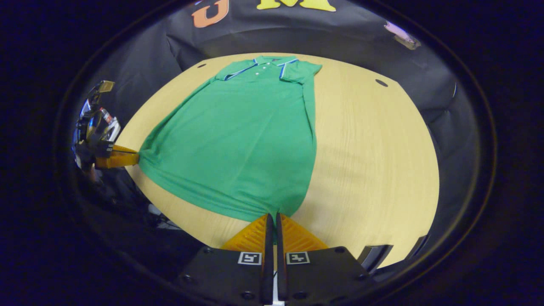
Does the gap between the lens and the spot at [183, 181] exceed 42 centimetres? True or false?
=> false
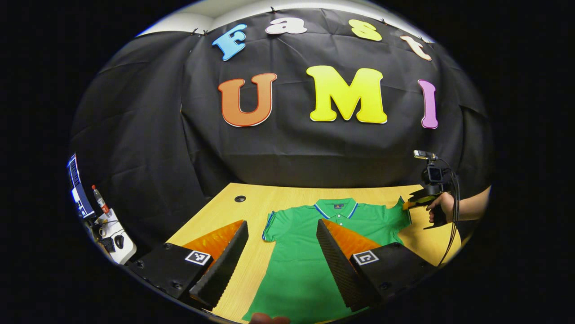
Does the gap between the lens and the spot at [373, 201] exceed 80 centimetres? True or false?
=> false
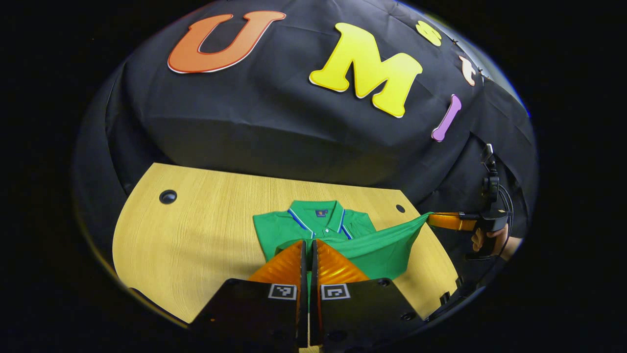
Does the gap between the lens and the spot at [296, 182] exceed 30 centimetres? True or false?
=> true
